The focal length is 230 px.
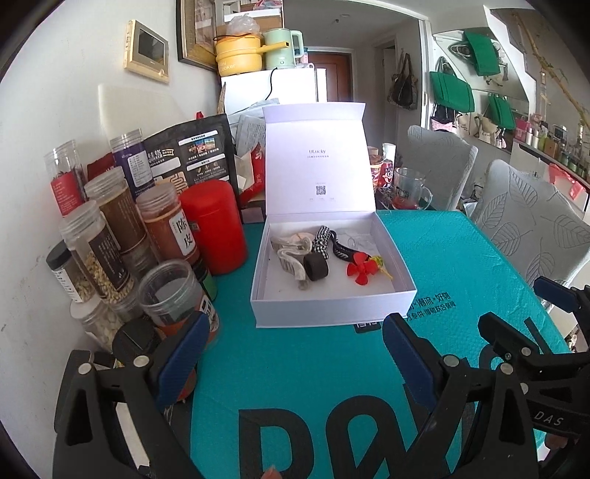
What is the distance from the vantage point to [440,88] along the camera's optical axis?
3.867 ft

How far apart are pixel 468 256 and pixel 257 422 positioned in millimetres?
482

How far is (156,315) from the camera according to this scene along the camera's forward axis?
213mm

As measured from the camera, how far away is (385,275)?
0.36 meters

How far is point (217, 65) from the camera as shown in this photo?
81.7cm

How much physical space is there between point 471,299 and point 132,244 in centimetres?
52.7

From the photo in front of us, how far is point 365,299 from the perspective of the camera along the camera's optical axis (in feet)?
0.87

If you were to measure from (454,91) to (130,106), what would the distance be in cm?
211.4

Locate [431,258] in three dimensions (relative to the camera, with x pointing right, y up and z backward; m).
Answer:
(0.272, -0.018, -0.387)

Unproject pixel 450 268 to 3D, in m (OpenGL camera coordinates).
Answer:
(0.301, -0.037, -0.360)

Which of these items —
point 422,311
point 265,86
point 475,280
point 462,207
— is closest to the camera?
point 422,311

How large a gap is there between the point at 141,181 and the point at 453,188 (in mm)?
950

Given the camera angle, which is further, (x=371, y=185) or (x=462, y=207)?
(x=462, y=207)

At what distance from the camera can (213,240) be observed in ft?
1.15

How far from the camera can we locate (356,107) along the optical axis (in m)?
0.41

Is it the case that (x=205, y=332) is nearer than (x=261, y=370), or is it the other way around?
(x=205, y=332)

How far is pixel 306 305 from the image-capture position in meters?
0.27

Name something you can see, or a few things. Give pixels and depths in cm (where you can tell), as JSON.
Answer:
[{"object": "red canister", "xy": [218, 225], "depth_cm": 34.2}, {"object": "black block", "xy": [316, 267], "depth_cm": 34.9}, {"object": "black pouch", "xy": [192, 155], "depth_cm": 38.1}, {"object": "teal table cover", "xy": [302, 369], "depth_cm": 25.1}, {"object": "white box", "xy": [332, 308], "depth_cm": 27.6}, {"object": "glass mug", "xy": [409, 192]}]
